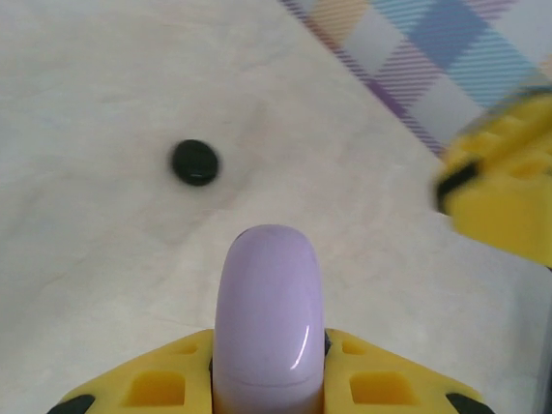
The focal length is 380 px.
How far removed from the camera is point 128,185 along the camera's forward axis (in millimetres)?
324

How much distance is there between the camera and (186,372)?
0.066 metres

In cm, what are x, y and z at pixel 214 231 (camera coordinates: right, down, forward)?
(-5.5, 2.2, 33.8)

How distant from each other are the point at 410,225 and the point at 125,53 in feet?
1.286

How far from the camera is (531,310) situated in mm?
499

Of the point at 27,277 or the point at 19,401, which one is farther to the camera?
the point at 27,277

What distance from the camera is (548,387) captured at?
1.415 ft

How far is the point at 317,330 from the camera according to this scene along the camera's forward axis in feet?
0.214

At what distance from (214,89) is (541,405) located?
505 millimetres

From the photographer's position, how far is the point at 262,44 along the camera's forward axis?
55.7cm

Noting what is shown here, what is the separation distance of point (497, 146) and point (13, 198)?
1.006ft

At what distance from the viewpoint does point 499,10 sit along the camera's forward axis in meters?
0.557

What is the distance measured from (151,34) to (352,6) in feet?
1.285

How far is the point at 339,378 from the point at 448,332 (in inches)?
15.55

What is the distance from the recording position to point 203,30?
0.507m

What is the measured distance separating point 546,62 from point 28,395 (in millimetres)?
703

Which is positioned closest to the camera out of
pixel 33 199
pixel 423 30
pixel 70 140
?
pixel 33 199

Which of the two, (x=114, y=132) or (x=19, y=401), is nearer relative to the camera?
(x=19, y=401)

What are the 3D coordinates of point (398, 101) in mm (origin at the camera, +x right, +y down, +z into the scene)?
(222, -192, 693)

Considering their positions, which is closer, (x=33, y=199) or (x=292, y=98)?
(x=33, y=199)

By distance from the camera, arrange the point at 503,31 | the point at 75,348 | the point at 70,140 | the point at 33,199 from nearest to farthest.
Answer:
1. the point at 75,348
2. the point at 33,199
3. the point at 70,140
4. the point at 503,31

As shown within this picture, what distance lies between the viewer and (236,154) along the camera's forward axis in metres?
0.406

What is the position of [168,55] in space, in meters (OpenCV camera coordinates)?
(-0.127, -0.179, 0.444)
